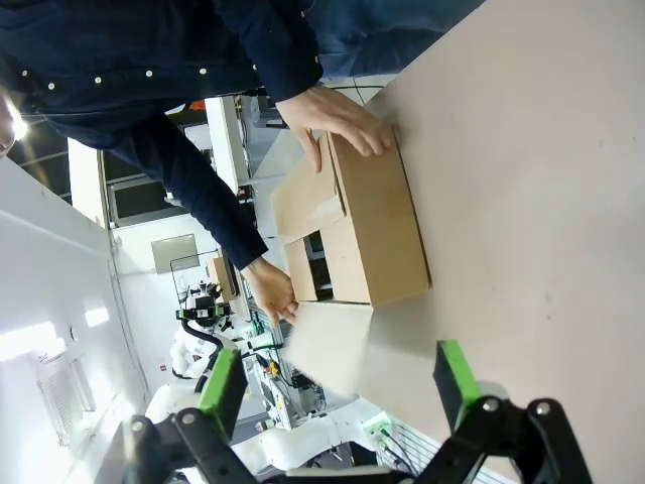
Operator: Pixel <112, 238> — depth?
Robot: 439.7cm or so.
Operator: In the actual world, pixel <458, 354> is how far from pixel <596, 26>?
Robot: The distance is about 29.4cm.
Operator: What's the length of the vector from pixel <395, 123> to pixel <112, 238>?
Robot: About 489.9cm, straight-line.
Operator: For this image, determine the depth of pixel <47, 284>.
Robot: Depth: 245.6cm.
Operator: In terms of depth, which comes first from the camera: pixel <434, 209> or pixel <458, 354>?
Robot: The closer one is pixel <458, 354>.
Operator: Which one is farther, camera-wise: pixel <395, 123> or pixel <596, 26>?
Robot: Pixel <395, 123>, it's more distant.
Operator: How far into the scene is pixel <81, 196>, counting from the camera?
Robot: 394.5cm from the camera.
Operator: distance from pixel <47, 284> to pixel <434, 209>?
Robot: ~319.0cm
